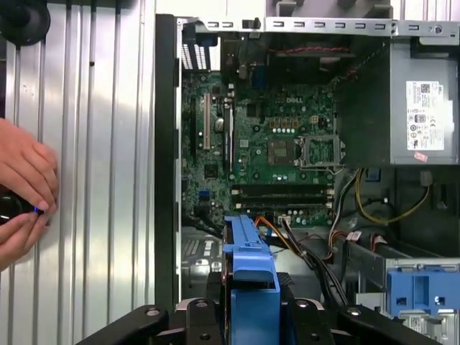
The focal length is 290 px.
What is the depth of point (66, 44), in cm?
46.5
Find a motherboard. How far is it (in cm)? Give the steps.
Location: (261, 149)
Edges: (257, 215), (262, 89)
Size in the image = √((262 - 257)² + (215 - 89)²) = 126 px
Physical size ≈ 19.9 cm
Depth = focal length · physical size / size in the image = 290 · 19.9 / 126 = 45.8 cm
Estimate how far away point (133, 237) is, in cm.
46.5
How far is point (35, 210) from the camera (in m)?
0.43
